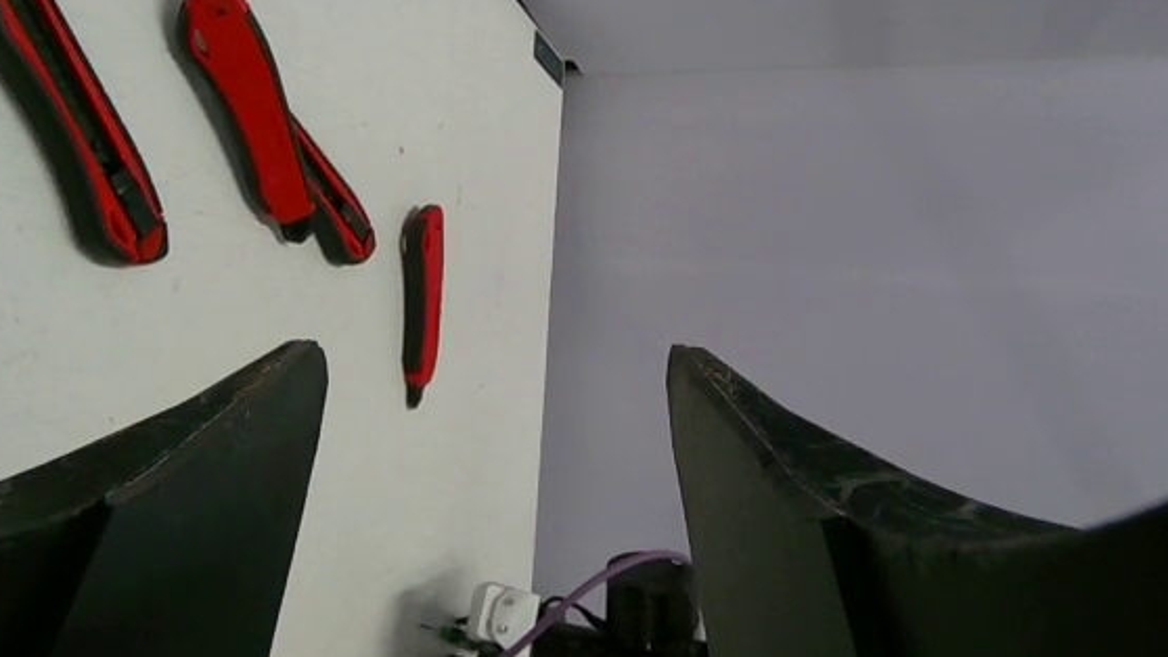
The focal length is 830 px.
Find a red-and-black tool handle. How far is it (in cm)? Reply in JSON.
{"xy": [24, 34], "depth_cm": 31.7}
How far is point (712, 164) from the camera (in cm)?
101.4
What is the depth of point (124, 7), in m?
0.381
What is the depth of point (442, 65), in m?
0.697
